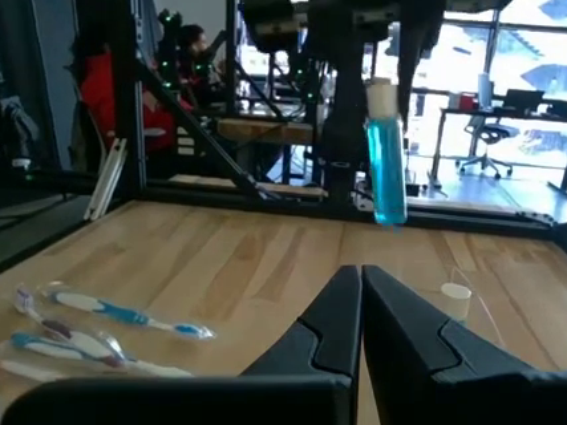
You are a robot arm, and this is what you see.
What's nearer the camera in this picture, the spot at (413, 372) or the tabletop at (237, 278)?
the spot at (413, 372)

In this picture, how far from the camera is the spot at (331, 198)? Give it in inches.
28.9 in

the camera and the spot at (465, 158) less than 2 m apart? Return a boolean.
false

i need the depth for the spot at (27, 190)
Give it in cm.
84.8 cm

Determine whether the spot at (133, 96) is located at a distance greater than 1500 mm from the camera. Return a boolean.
false

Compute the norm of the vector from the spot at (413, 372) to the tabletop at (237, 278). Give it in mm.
467 mm

